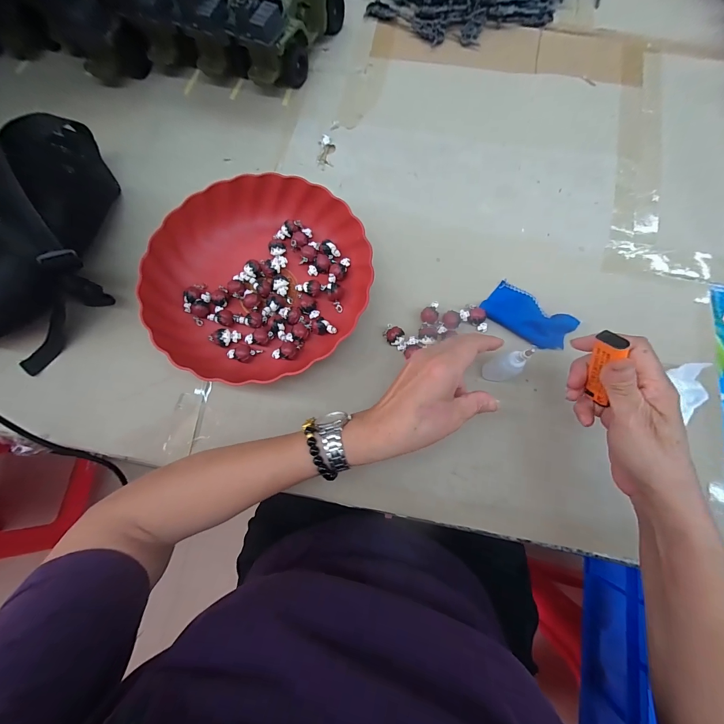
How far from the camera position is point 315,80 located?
0.490 m

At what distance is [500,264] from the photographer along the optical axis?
1.304 ft

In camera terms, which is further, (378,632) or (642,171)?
(642,171)

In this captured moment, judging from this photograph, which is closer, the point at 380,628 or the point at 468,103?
the point at 380,628

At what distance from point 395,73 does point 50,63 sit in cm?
53.6

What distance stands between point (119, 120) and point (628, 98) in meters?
0.717

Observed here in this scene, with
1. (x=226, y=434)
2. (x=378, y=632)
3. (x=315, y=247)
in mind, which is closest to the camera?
(x=378, y=632)

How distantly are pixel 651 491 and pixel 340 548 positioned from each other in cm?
29.1

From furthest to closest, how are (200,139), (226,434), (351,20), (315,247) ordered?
1. (351,20)
2. (200,139)
3. (315,247)
4. (226,434)

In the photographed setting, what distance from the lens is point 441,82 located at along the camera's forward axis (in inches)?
18.65

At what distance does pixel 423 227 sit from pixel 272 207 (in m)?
0.190

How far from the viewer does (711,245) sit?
41.5cm

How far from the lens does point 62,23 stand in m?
0.449

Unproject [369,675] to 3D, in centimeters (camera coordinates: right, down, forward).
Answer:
(0.5, 19.2, 20.0)

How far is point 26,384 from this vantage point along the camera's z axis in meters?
0.368

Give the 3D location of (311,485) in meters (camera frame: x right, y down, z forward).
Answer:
(-0.055, 0.134, 0.354)

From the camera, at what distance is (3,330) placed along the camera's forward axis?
0.372 m

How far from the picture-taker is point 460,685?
201 mm

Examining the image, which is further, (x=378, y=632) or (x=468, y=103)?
(x=468, y=103)

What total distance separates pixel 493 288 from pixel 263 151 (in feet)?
1.201

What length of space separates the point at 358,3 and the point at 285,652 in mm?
817

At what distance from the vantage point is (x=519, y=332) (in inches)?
14.52

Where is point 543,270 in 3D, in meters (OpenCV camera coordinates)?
(0.221, -0.111, 0.396)
